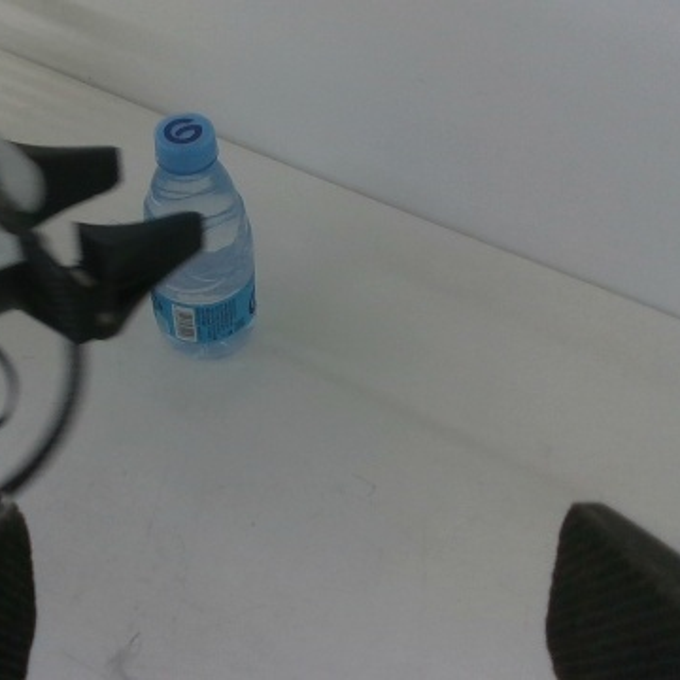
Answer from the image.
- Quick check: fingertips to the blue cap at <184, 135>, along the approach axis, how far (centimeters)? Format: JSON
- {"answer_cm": 36.1}
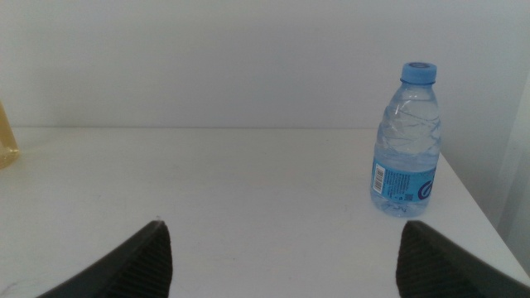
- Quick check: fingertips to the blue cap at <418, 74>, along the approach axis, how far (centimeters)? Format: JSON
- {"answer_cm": 25.5}
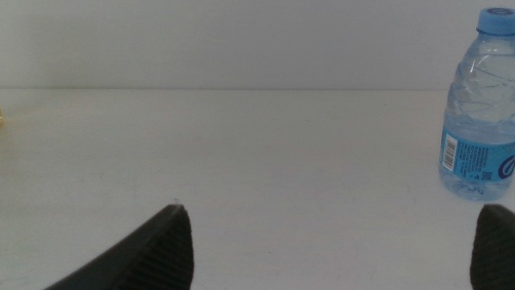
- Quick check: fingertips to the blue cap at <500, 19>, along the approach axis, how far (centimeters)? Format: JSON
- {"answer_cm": 25.4}
